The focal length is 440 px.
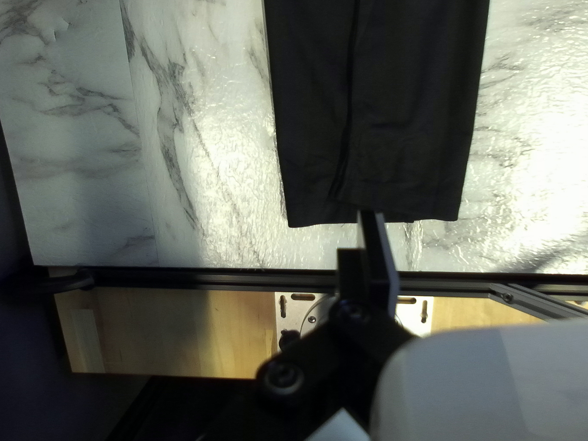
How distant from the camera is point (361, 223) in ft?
0.451

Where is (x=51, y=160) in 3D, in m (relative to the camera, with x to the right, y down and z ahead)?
(-0.270, -0.067, 0.520)

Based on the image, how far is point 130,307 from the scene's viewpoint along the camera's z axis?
0.576 m

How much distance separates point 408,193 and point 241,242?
196 millimetres

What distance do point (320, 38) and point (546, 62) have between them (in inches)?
8.54

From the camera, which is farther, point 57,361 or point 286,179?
point 57,361

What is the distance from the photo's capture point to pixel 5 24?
48.0 cm

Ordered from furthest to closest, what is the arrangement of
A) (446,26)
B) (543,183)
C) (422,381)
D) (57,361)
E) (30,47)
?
(57,361)
(30,47)
(543,183)
(446,26)
(422,381)

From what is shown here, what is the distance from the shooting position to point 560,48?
413 mm

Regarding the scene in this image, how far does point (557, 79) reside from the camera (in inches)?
16.56

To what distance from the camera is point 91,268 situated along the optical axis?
1.826 ft

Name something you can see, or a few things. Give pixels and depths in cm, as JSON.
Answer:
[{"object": "black frame rail", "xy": [234, 279], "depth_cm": 52.6}]

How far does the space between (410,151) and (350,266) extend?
350 mm

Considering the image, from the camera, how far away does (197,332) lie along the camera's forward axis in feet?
1.892

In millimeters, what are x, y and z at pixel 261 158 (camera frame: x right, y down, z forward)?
(-34, -66, 487)

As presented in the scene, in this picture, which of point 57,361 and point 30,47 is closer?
point 30,47

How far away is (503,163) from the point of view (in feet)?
1.482

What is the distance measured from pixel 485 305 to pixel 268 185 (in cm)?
28.3
